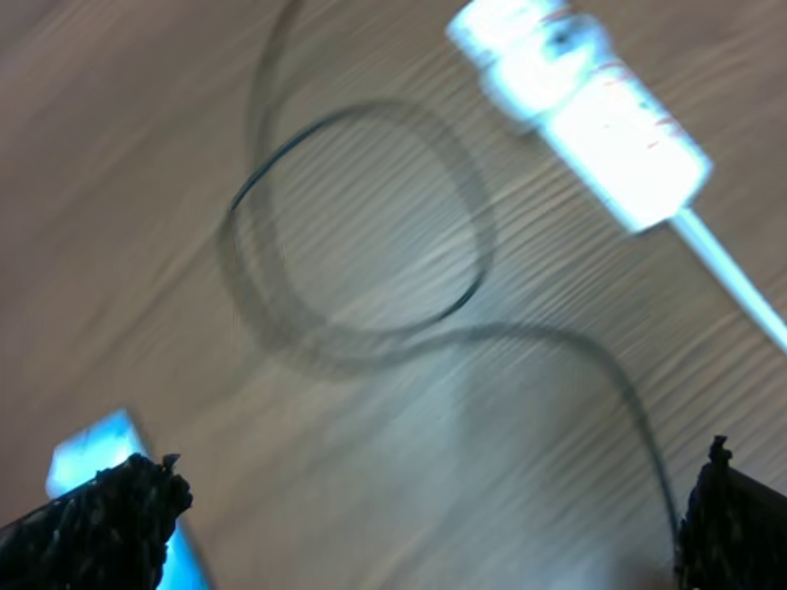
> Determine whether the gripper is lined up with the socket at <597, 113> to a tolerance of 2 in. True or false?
false
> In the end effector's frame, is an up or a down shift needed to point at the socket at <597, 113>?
up
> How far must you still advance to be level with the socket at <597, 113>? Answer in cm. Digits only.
31.1
